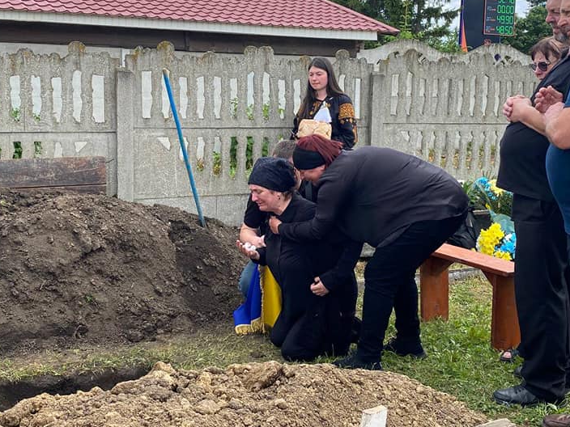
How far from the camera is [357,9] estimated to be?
3339 cm

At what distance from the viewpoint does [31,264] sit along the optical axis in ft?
15.1

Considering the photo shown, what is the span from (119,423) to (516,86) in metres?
7.18

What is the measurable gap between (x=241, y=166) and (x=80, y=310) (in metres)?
2.61

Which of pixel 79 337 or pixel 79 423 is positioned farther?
pixel 79 337

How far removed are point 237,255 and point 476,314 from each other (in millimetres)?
1869

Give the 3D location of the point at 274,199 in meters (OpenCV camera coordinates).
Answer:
(-0.07, -0.09, 4.32)

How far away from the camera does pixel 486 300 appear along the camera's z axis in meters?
5.89

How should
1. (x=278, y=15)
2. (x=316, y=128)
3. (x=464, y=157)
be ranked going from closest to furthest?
(x=316, y=128) < (x=464, y=157) < (x=278, y=15)

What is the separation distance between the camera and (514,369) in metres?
4.23

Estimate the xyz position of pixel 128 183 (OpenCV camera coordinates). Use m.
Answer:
(-1.38, -0.27, 6.28)

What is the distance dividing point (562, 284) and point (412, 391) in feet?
3.42

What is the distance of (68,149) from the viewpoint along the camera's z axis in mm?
6072

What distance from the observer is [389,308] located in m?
4.07

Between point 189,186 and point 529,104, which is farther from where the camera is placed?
point 189,186

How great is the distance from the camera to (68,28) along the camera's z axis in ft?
42.5

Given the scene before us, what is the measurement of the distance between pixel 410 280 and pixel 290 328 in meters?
0.79

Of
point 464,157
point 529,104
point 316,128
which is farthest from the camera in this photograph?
point 464,157

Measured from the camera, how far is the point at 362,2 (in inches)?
1325

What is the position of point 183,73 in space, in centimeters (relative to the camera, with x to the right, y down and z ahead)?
(-92, -127, 645)

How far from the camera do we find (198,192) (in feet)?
21.8

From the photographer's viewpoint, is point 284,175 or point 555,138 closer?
point 555,138

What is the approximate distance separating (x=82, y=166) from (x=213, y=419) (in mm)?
3645
